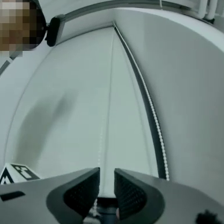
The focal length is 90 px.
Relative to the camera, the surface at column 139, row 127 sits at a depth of 24.5 centimetres.
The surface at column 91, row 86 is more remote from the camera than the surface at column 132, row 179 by 28.7 centimetres.
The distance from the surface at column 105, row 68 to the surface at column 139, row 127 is 31.2 centimetres.
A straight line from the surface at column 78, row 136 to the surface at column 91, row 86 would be 20.7 centimetres long.
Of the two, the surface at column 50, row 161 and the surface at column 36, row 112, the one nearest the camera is the surface at column 50, row 161.
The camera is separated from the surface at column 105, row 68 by 39.7 centimetres.
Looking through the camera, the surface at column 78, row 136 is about 25.4 centimetres away.
